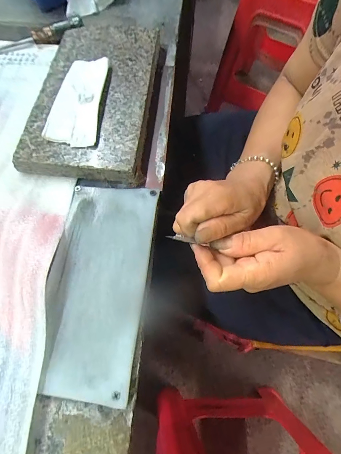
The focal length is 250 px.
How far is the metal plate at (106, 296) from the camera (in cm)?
24.1
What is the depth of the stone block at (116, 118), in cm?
32.4
